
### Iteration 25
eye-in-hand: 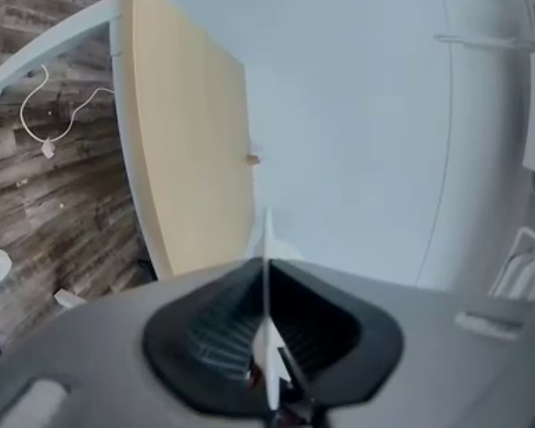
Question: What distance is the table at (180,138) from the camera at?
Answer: Approximately 17.0 inches.

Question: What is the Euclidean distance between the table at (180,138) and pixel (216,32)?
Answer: Straight line: 41.7 inches.

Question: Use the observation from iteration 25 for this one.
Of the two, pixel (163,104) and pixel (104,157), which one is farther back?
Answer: That would be pixel (104,157).


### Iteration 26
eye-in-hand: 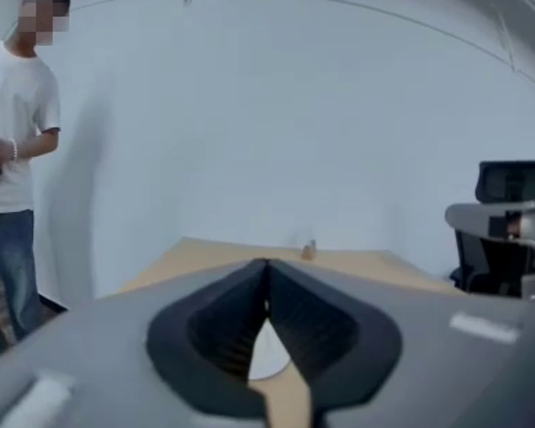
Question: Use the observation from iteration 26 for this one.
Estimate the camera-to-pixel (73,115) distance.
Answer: Depth: 33.6 inches.

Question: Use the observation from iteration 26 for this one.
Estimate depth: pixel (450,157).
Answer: 39.3 inches, roughly.

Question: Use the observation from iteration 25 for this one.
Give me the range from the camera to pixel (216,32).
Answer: Looks like 36.9 inches.

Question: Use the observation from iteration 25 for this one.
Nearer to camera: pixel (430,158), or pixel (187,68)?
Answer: Pixel (187,68), I think.

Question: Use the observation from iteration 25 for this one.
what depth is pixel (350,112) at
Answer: 45.2 inches or so.

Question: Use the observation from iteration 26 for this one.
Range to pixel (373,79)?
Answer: Depth: 35.4 inches.

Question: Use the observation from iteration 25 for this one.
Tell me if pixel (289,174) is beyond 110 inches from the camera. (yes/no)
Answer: No

